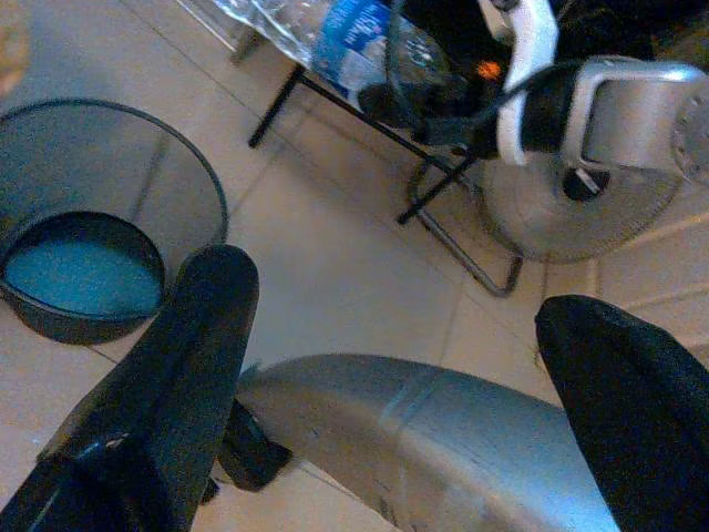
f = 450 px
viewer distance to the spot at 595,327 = 8.6 cm
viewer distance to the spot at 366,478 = 29.2 cm
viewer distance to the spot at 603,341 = 8.3 cm
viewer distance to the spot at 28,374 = 60.5 cm
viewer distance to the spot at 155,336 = 6.9 cm
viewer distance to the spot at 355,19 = 29.3 cm
